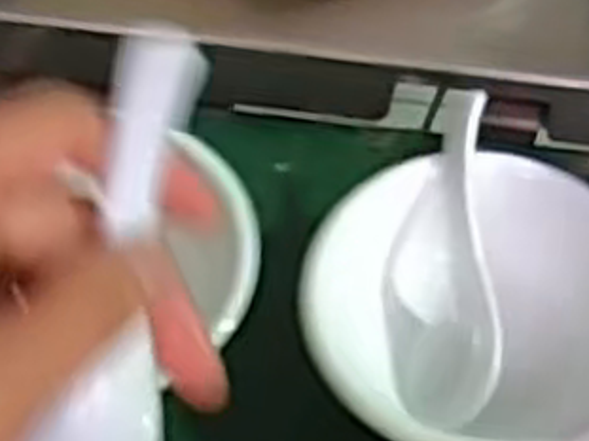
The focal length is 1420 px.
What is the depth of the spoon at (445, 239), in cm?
48.2
